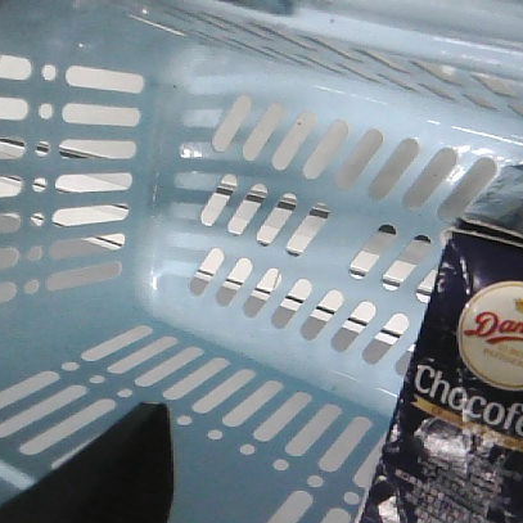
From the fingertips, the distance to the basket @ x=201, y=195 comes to 0.26 meters.
